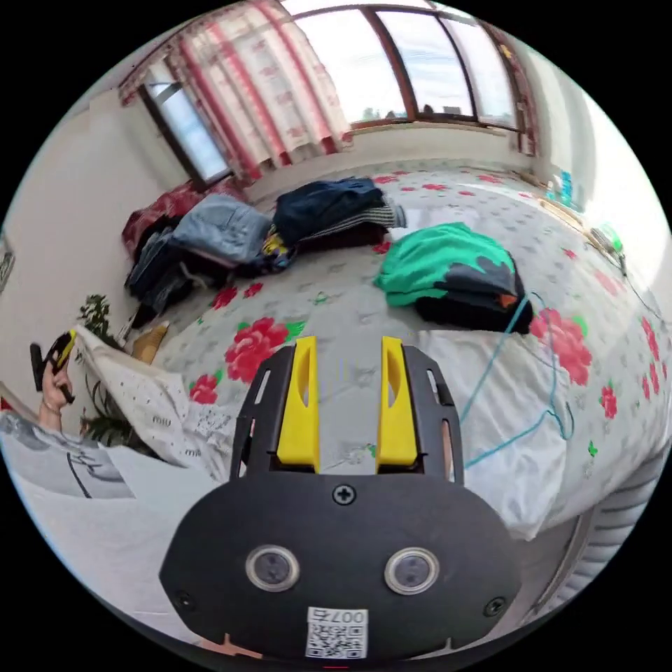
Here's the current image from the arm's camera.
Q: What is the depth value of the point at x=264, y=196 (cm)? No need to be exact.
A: 141 cm
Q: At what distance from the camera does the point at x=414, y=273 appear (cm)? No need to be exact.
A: 35 cm
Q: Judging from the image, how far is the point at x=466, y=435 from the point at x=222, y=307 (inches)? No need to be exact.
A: 30 in
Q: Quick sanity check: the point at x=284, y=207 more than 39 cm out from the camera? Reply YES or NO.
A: YES
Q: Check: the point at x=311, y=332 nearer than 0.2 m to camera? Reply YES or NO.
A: NO
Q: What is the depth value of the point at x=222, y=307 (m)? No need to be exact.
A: 0.63 m
